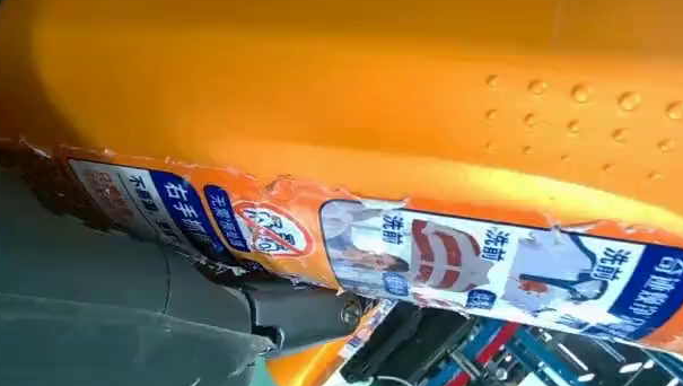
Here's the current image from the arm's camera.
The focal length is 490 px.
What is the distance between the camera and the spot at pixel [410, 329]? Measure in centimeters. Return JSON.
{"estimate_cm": 94}

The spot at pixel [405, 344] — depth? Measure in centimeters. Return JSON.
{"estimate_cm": 97}

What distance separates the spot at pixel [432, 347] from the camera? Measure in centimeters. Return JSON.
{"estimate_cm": 98}

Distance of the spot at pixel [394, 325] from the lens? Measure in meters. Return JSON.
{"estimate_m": 0.93}

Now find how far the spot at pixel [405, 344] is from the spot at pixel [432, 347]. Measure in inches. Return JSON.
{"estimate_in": 2}

